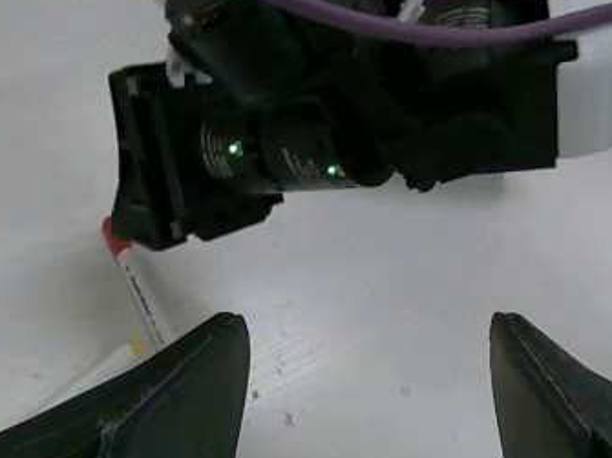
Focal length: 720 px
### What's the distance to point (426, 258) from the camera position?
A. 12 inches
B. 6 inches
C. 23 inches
C

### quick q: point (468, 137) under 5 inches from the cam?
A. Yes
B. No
B

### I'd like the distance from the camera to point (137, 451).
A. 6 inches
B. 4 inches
B

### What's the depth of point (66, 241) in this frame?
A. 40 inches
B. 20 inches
B

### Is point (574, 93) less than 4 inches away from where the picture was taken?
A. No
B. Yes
A

